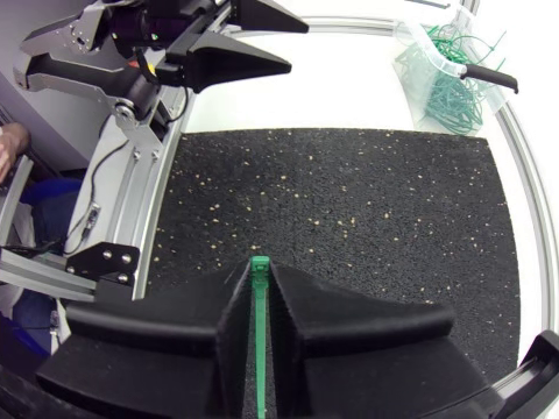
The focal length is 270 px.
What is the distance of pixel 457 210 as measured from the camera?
0.34m

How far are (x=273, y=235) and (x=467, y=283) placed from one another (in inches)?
11.63

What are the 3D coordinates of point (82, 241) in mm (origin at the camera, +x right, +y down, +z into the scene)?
(-352, 63, 377)

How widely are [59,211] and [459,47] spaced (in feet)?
3.62

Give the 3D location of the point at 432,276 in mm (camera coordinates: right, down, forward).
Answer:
(211, 94, 312)

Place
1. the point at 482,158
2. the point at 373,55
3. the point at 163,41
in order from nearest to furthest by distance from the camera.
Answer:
the point at 163,41 < the point at 482,158 < the point at 373,55

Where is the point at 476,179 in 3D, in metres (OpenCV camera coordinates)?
(0.338, -0.045, 0.357)

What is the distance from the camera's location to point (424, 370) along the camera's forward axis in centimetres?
3.1

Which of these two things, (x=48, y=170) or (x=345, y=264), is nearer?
(x=345, y=264)

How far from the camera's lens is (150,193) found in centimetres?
37.6

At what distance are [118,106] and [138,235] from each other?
193 mm

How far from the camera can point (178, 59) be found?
0.17 metres

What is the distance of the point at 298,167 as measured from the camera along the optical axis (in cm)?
39.6

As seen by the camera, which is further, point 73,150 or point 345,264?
point 73,150

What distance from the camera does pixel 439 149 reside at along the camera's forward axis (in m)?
0.39

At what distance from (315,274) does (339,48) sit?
0.51 metres

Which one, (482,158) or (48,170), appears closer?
(482,158)

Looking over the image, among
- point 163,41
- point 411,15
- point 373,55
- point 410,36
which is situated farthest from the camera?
point 373,55

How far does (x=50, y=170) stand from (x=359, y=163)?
5.715 ft

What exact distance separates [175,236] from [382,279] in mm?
298

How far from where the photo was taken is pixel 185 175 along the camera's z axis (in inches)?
16.18

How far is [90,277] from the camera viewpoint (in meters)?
0.32

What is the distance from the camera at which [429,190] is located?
1.183ft
